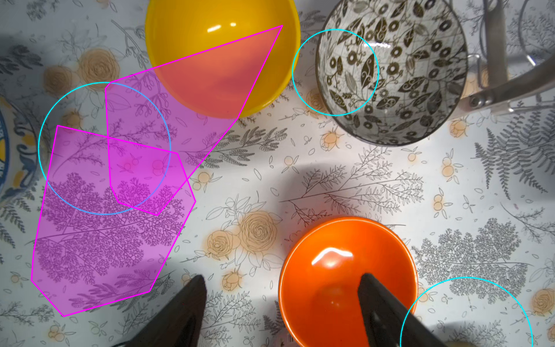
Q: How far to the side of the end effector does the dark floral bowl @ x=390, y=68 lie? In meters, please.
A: right 0.109 m
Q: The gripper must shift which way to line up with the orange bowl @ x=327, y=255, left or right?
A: right
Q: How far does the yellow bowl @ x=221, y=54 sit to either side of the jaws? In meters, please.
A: left 0.055 m
